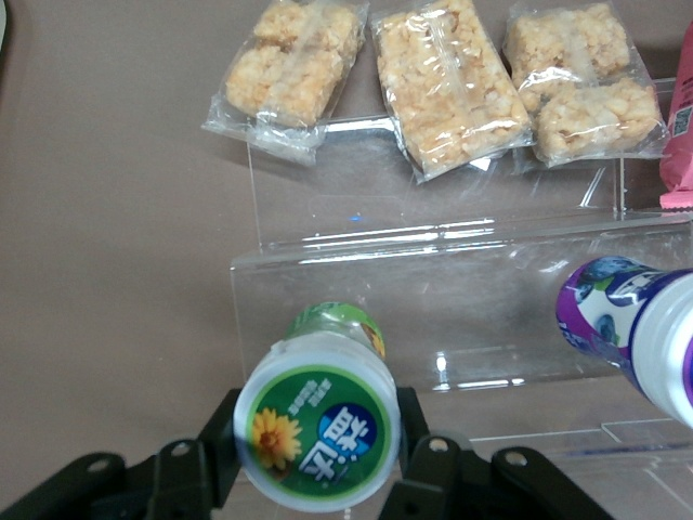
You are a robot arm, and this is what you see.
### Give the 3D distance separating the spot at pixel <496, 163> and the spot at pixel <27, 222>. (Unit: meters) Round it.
0.34 meters

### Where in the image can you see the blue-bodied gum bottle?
<628, 324>

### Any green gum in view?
yes

